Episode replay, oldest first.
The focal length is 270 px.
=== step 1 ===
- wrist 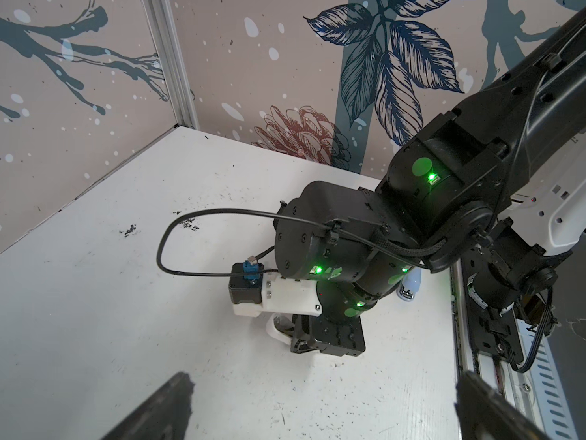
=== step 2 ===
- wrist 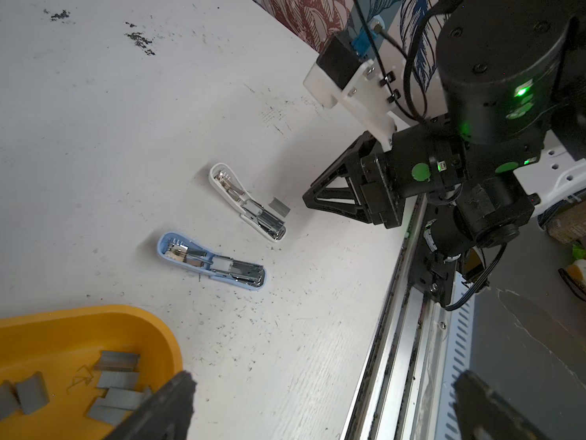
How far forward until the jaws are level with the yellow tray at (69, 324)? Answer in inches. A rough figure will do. 3 inches
